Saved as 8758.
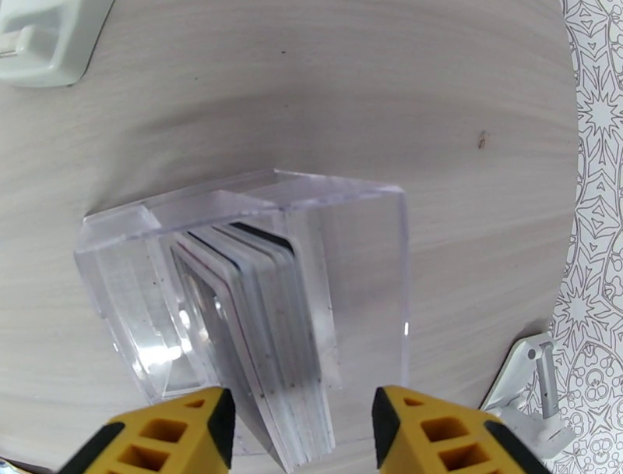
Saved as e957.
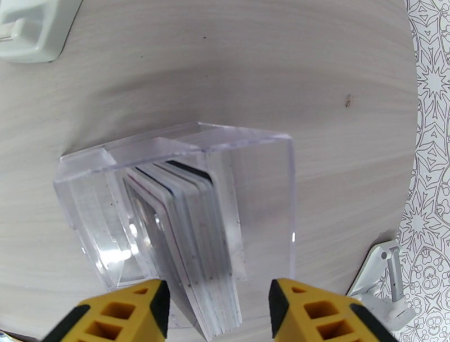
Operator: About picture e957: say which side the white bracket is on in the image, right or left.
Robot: Right.
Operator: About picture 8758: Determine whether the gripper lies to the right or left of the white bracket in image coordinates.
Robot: Left.
